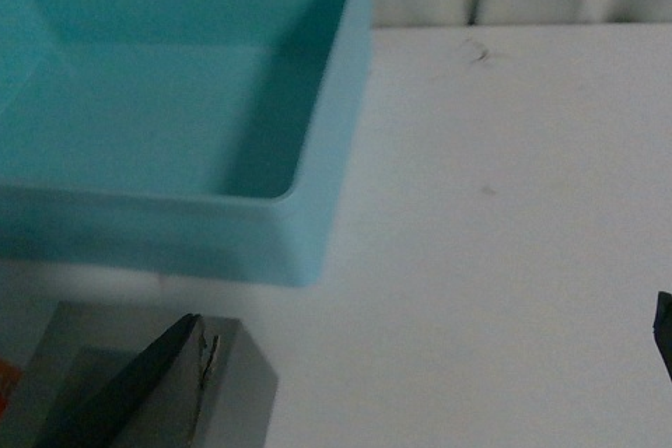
how much further does the gripper need to advance to be level with the box at (135,100)
Report lengths in centimetres. A rough figure will do.
Answer: About 37 centimetres.
Side of the box at (135,100) with respect to the end effector: left or right?
Answer: Left.
